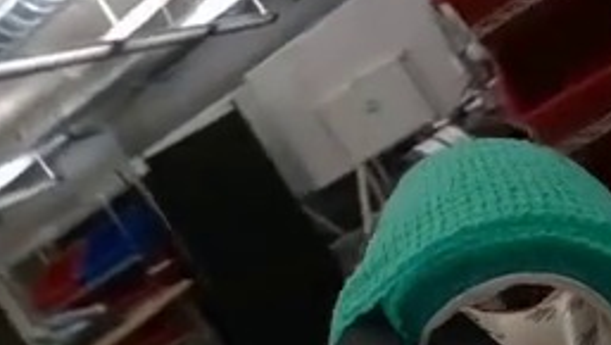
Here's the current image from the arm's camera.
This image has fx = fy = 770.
1. Based on this photo, what's the distance between the point at (55, 155) and the point at (238, 343)? Report lengths in cm.
201 centimetres
2. depth check: the point at (388, 3) beyond the point at (578, 132)?
Yes
3. From the point at (117, 203), how far is the point at (388, 3)? Report lengths in cm.
217 centimetres
